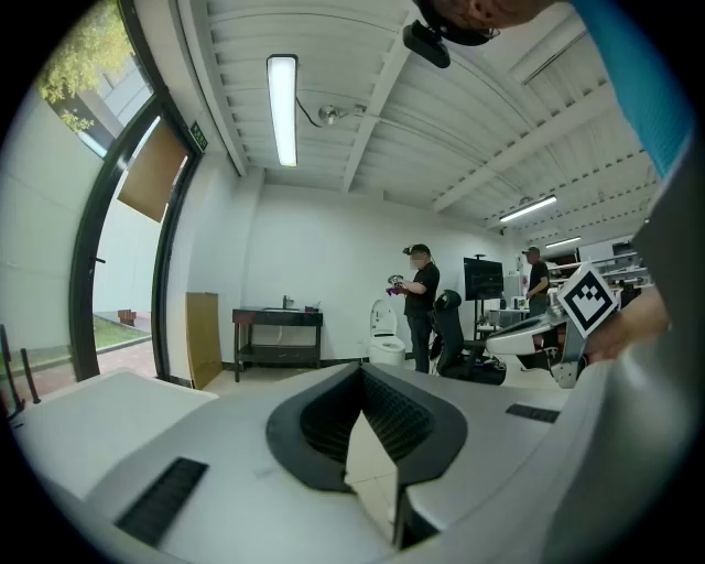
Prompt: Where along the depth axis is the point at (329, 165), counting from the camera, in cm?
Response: 212.1 centimetres

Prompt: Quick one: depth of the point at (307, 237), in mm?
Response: 2291 millimetres

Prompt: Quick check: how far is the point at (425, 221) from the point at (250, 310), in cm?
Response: 306.3 centimetres

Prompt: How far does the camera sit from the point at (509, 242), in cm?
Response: 352.6 centimetres

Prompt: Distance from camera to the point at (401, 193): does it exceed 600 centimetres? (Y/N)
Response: N

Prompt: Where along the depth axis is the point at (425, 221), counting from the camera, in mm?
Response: 2859 millimetres

